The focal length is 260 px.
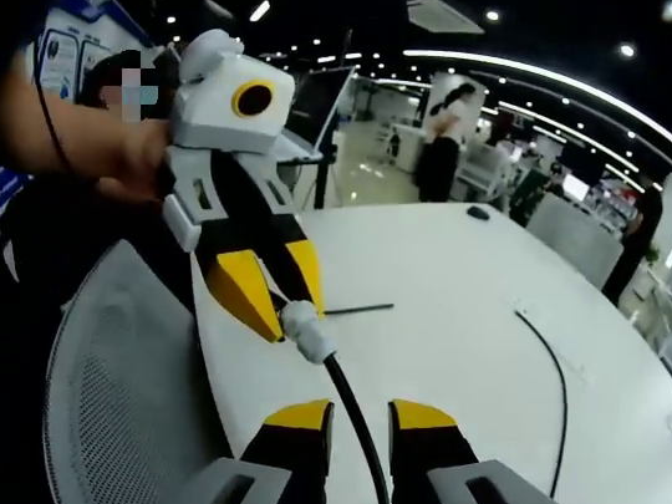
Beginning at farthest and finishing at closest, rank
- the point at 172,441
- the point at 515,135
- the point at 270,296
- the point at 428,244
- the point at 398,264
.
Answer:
the point at 515,135 > the point at 428,244 > the point at 398,264 > the point at 172,441 > the point at 270,296

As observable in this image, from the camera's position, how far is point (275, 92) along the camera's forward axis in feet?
0.46

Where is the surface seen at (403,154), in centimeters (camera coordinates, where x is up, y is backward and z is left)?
(167.3, -417.7, -113.0)

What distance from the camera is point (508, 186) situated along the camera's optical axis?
277.5 centimetres

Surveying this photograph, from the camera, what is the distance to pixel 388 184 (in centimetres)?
362.7

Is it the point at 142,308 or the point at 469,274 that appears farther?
the point at 469,274

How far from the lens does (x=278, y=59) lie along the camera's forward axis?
462.5 centimetres

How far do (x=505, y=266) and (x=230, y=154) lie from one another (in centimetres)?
71.5

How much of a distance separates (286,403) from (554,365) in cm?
48.7

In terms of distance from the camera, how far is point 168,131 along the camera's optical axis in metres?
0.13

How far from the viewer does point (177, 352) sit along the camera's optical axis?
274mm

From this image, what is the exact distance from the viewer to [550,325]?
438mm

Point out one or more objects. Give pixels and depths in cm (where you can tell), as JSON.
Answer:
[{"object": "gland", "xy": [304, 329], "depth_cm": 11.4}, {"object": "cable", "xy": [366, 443]}]

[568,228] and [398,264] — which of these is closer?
[398,264]

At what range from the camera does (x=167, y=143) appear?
0.441 feet

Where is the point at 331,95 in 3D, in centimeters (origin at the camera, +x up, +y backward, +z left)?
(38.2, -55.9, 1.5)

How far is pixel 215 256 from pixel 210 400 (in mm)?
249
